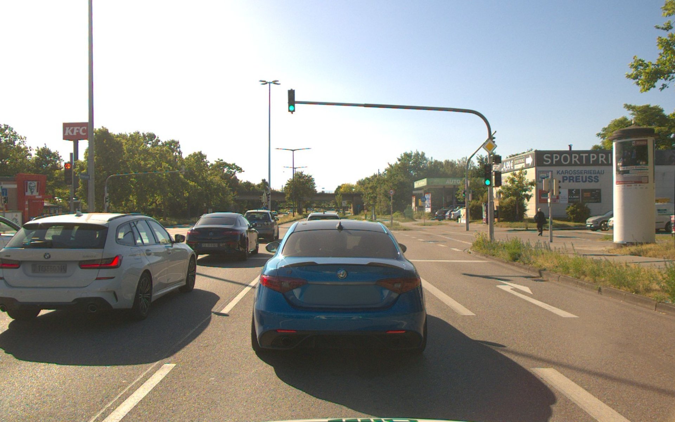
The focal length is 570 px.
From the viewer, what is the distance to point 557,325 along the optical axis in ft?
26.4

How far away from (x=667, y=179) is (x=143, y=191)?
63956mm

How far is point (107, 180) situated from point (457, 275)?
5978 centimetres

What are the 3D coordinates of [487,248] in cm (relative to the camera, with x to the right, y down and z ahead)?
(522, 140, 2057)

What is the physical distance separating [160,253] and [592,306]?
722cm

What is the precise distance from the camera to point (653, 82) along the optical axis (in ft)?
73.9

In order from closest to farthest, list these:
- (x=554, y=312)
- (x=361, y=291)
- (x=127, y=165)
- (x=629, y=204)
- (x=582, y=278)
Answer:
(x=361, y=291), (x=554, y=312), (x=582, y=278), (x=629, y=204), (x=127, y=165)

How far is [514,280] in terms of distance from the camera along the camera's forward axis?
1356 centimetres

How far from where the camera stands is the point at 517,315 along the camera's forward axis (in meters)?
8.73

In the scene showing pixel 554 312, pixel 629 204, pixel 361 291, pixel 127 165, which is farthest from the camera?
pixel 127 165

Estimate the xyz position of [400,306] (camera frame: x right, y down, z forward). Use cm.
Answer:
(54, 88, 528)

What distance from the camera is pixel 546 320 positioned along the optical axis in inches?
330

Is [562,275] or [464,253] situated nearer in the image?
[562,275]

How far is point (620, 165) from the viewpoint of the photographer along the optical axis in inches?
807

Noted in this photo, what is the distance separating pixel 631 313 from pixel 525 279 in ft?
14.6

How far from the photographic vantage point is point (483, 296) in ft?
35.3

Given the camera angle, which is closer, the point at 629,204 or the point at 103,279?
the point at 103,279

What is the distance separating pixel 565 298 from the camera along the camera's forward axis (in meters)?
10.7

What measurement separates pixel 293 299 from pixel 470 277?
9452 mm

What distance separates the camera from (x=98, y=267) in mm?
6969

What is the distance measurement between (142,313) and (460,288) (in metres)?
6.60

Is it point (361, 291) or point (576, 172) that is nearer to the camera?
point (361, 291)

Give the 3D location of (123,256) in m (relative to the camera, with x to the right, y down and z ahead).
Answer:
(-2.86, 0.61, 7.39)
